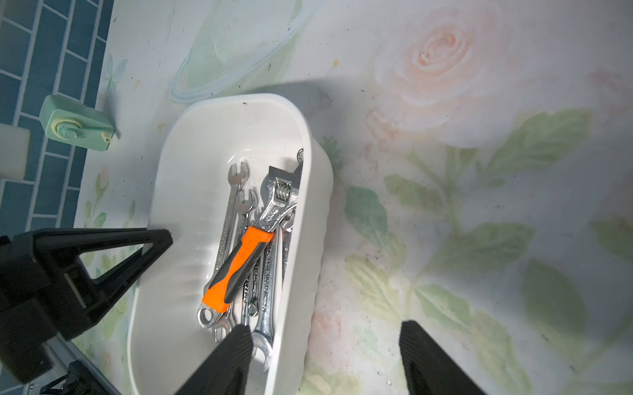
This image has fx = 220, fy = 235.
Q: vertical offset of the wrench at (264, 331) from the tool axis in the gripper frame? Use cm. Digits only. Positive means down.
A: +11.0
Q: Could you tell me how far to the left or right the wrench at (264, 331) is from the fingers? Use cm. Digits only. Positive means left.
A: +5.2
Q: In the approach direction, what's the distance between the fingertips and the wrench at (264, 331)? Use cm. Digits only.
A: 7.6
